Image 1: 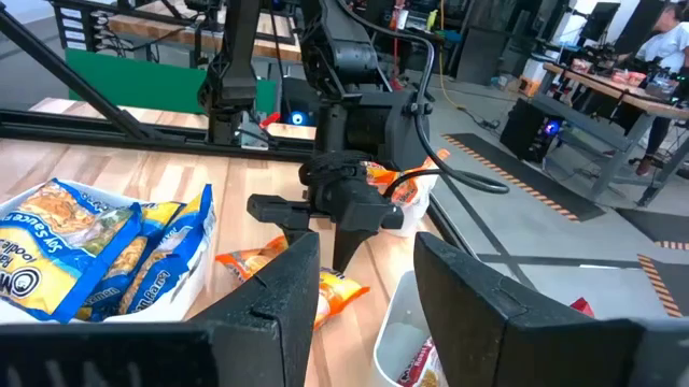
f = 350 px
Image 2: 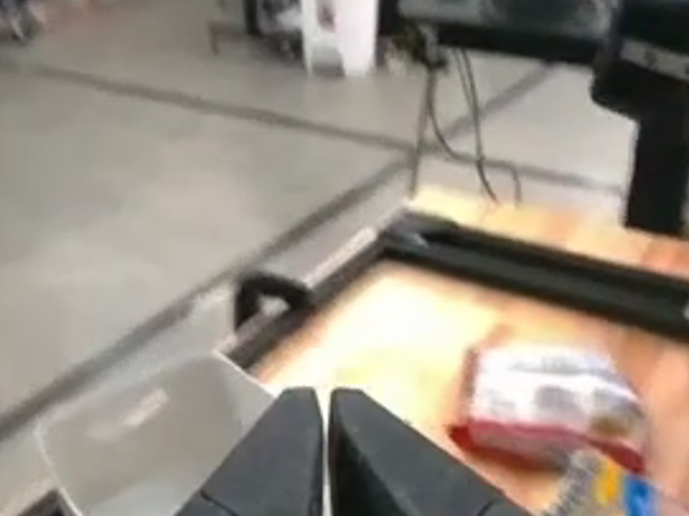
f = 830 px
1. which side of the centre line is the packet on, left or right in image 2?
Right
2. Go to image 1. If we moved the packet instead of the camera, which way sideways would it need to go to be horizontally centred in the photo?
Right
